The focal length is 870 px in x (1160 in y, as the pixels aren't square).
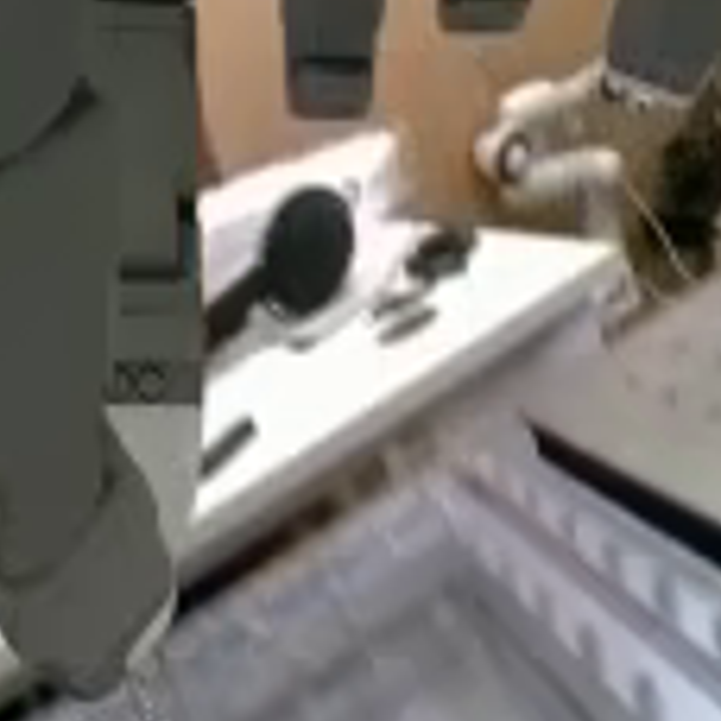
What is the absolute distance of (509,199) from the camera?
2641 mm

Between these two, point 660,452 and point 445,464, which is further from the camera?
point 445,464

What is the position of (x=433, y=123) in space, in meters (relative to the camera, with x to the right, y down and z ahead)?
(0.218, -0.545, 2.671)

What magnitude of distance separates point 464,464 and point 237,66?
2222 millimetres

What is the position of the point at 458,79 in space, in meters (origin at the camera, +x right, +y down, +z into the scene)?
(0.295, -0.649, 2.682)

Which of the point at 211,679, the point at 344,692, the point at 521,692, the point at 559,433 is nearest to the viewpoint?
the point at 521,692

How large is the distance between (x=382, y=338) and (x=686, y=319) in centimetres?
41.8

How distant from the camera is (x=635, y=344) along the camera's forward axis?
38.7cm

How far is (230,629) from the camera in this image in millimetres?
330

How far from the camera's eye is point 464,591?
0.951 feet

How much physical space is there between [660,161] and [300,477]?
2.603 meters

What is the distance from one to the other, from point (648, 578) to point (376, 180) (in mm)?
874

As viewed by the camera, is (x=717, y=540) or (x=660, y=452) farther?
(x=660, y=452)

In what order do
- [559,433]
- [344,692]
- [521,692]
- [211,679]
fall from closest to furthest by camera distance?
[521,692] → [344,692] → [211,679] → [559,433]

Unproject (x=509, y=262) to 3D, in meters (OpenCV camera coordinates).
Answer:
(0.135, -0.068, 0.812)

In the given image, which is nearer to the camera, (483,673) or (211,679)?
(483,673)

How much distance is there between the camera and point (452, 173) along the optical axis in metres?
2.707

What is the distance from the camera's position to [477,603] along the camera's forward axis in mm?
281

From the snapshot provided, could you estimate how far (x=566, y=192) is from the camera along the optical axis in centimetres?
267.3

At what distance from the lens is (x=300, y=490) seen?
65.8cm

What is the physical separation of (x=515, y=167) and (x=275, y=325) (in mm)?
1706

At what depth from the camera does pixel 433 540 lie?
32.5 cm

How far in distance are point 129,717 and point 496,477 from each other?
6.04 inches
